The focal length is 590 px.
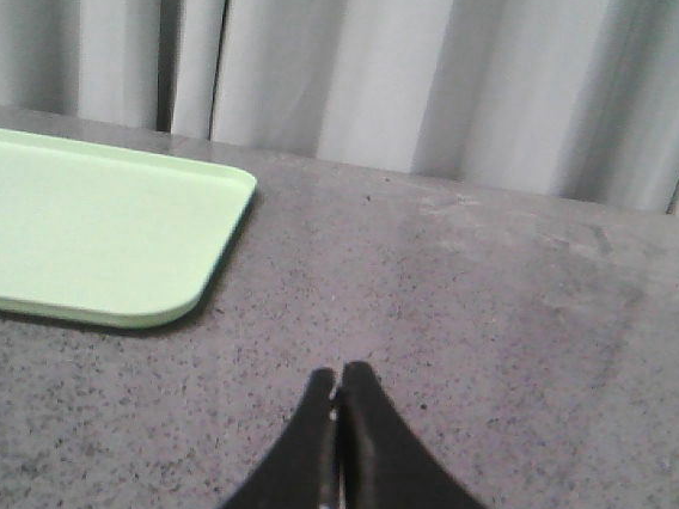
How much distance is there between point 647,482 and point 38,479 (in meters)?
0.246

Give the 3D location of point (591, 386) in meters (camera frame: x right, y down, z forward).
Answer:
(0.136, 0.071, 0.322)

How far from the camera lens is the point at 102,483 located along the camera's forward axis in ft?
0.703

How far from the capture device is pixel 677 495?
256mm

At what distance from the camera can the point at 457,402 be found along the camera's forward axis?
0.291 metres

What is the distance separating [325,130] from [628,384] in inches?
16.53

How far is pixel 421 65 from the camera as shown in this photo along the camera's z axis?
0.612 m

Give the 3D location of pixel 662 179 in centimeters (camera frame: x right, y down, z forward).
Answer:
(35.6, -8.2, 65.5)

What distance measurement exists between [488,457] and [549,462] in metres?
0.028

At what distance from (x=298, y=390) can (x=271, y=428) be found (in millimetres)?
29

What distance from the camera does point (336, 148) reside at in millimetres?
658

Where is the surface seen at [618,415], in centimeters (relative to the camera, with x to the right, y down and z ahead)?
(14.1, 8.1, 30.2)

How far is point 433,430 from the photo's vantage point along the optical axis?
0.269m

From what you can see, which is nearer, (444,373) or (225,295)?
(444,373)

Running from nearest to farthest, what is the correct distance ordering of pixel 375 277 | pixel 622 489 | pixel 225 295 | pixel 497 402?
pixel 622 489 < pixel 497 402 < pixel 225 295 < pixel 375 277

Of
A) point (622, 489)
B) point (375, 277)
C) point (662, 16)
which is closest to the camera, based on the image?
point (622, 489)

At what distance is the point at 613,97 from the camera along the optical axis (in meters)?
0.629

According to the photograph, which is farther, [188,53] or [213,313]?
[188,53]

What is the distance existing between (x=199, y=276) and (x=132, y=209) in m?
0.119

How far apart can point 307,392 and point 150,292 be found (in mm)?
255

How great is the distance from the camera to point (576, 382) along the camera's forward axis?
12.71 inches

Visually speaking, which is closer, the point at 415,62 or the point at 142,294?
the point at 142,294

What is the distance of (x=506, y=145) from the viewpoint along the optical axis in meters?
0.646
